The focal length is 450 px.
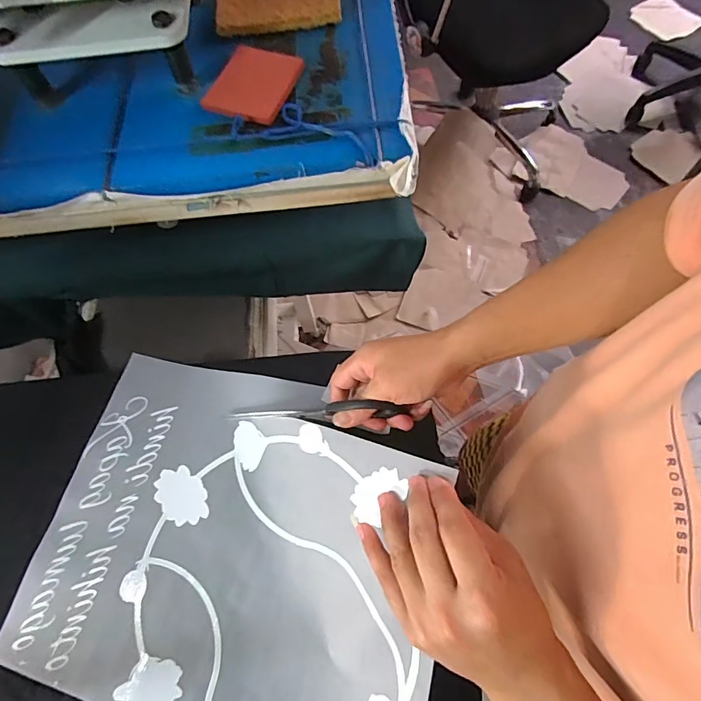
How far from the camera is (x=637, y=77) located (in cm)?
203.2

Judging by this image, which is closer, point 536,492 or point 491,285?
point 536,492

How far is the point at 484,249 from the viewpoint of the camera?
5.287 feet

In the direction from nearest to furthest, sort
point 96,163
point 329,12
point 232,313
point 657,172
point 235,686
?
point 235,686 → point 96,163 → point 329,12 → point 232,313 → point 657,172

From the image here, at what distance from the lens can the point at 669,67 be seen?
1957 mm

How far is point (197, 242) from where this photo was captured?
55.2cm

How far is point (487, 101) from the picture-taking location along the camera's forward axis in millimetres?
1738

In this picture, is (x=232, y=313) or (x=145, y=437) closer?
(x=145, y=437)

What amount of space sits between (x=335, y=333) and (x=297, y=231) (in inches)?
37.61

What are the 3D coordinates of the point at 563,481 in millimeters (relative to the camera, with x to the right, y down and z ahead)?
(159, 99, 333)

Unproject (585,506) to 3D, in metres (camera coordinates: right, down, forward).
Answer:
(0.159, 0.106, 0.300)

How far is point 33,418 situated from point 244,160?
36.1 cm

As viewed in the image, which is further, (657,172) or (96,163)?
(657,172)

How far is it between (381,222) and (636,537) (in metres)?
0.434

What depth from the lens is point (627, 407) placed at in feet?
0.896

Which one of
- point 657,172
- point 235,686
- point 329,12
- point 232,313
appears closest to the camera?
point 235,686

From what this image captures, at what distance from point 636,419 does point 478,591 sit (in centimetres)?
13.5

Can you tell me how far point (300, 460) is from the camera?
1.341 feet

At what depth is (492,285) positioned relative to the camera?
156.5cm

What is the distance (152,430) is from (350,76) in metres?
0.423

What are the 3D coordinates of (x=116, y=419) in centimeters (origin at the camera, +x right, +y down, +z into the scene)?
(-24.5, 7.3, 46.5)

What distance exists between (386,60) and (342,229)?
18.1 cm

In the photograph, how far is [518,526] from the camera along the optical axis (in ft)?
1.316
